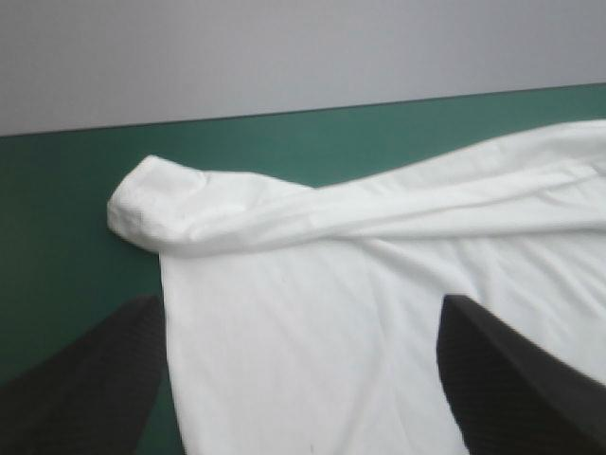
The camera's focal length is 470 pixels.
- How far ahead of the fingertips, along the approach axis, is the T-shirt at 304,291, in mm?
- approximately 218 mm
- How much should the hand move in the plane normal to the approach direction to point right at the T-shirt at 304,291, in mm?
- 4 mm right / 122 mm down
